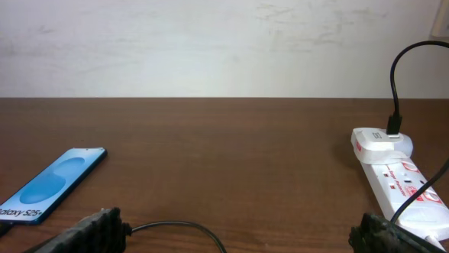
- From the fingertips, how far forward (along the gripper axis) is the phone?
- approx. 189 millimetres
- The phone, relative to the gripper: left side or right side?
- left
